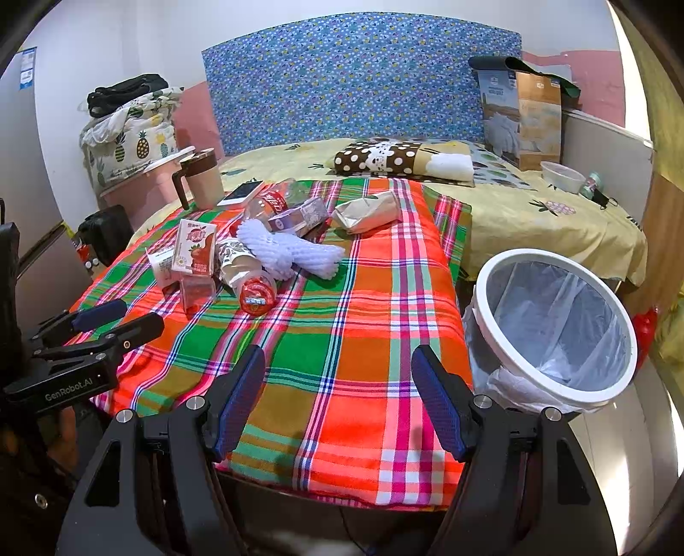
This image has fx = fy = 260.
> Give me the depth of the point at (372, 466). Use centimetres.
13.2cm.
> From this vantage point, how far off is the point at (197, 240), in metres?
0.289m.
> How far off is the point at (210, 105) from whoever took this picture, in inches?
49.6in.
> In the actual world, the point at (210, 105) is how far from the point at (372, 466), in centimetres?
187.2cm.
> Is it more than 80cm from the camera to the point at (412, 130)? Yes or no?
Yes.
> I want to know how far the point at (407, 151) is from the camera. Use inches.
30.0in.
